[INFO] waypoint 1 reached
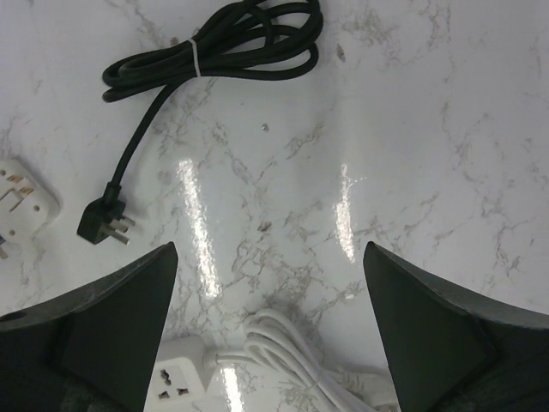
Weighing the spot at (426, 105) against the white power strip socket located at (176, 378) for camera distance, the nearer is the spot at (426, 105).
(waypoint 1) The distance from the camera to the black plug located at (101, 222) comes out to 266 mm.
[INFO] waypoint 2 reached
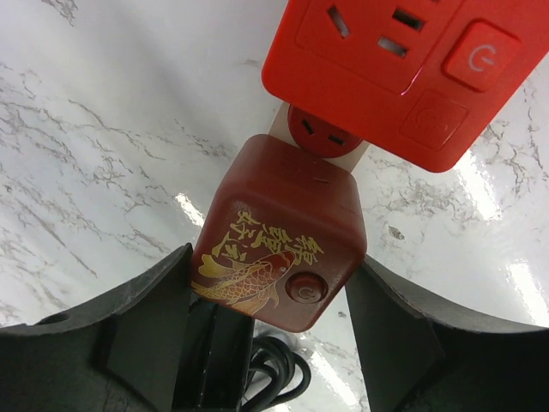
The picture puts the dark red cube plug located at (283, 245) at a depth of 118 mm.
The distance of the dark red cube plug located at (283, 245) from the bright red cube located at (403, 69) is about 66 mm.
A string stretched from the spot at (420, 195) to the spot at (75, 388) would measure 183 mm.
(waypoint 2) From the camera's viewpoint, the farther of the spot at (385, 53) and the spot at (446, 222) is the spot at (446, 222).
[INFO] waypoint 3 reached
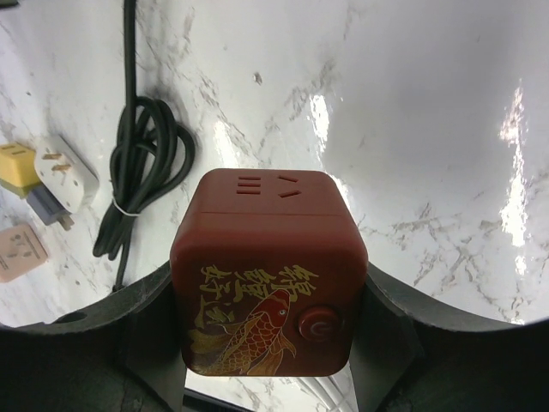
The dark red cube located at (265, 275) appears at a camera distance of 91 mm.
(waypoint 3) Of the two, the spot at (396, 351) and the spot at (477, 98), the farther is the spot at (477, 98).
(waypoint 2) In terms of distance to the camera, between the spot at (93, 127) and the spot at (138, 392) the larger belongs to the spot at (93, 127).
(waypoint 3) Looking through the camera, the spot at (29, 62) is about 292 mm away.
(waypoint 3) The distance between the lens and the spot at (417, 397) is 69 mm.
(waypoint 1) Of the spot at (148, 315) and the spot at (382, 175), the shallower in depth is the spot at (148, 315).
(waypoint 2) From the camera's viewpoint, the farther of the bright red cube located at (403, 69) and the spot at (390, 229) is the spot at (390, 229).
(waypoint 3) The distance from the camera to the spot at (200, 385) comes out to 382 mm.
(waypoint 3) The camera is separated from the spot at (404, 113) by 165 mm.
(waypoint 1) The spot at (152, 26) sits 262 mm from the camera.
